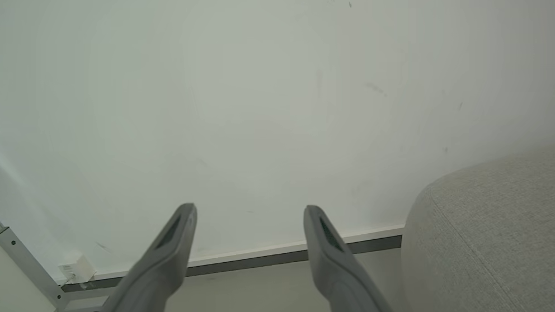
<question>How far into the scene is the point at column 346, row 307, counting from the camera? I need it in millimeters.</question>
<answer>68 millimeters</answer>
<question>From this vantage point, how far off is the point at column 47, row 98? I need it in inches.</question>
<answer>26.0 inches</answer>
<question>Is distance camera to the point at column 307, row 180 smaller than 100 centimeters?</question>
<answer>yes</answer>
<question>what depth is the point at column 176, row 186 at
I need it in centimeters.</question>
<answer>72.4 centimeters</answer>
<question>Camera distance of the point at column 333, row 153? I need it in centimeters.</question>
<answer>65.8 centimeters</answer>
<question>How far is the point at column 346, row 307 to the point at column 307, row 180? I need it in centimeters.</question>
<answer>62.3 centimeters</answer>
